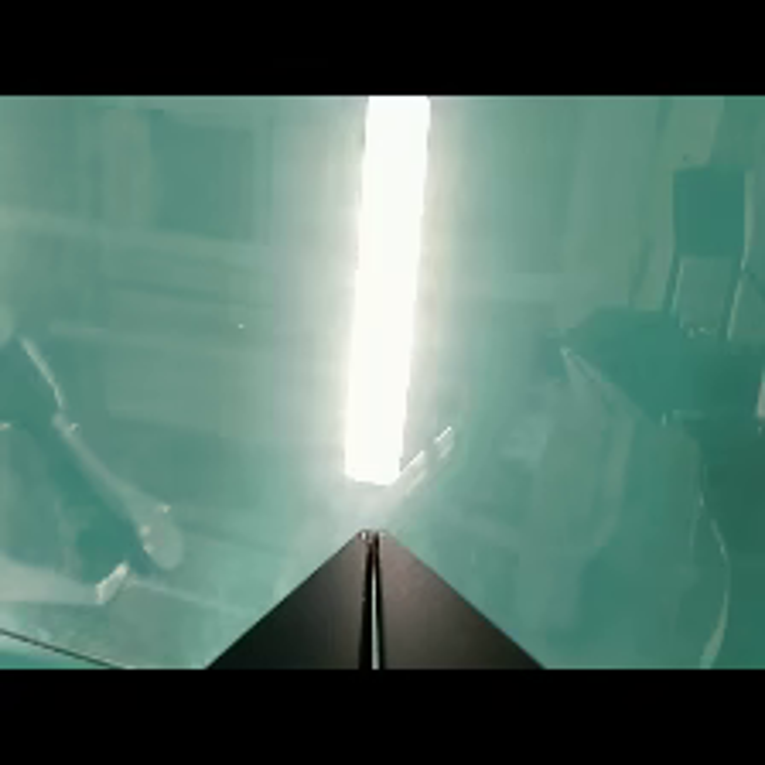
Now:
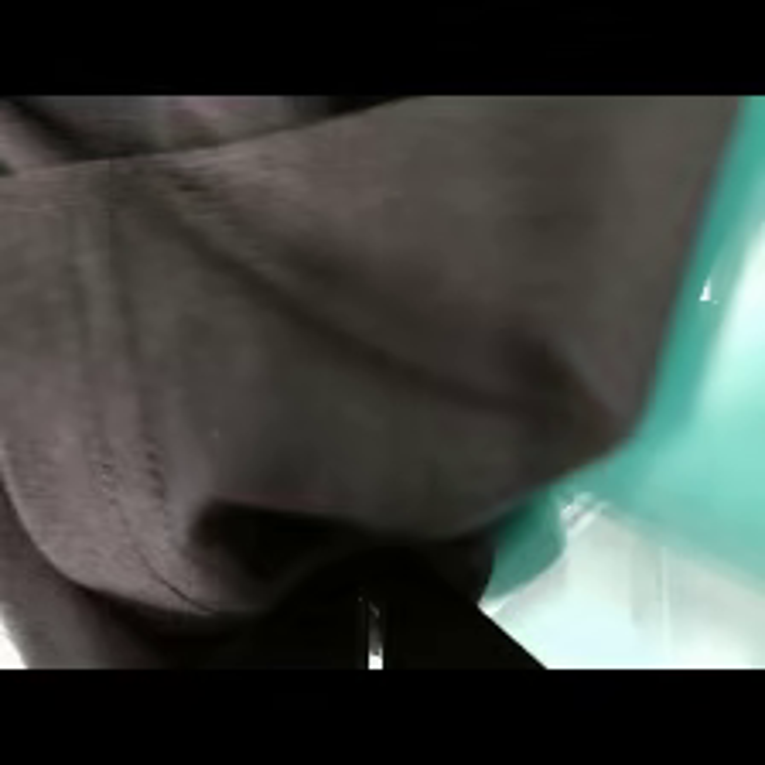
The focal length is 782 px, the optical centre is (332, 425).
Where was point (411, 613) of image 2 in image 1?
on the gripper
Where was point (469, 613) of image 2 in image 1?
on the gripper
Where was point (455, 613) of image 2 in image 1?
on the gripper
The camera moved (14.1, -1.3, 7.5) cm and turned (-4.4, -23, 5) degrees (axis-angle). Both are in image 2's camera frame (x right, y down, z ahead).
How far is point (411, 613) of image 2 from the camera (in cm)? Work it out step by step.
In image 1: it moves with the camera, so can't triangulate
Depth by eye ≈ 12.1 cm
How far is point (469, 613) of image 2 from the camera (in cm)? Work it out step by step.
In image 1: it moves with the camera, so can't triangulate
Depth by eye ≈ 12.0 cm
